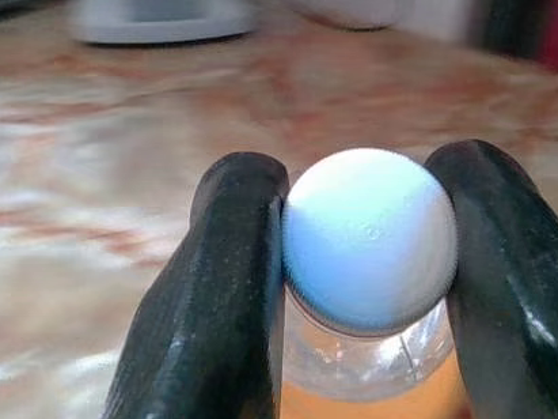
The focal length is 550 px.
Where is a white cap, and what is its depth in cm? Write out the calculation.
Position in the image: (367, 222)
Edges: (369, 148), (369, 335)
Size in pixels = 335 - 148 = 187 px
Real size ~ 2.9 cm
Distance = focal length * real size / size in pixels = 550 * 2.9 / 187 = 8.5 cm
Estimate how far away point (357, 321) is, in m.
0.077
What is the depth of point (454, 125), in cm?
59.9
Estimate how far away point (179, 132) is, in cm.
55.5
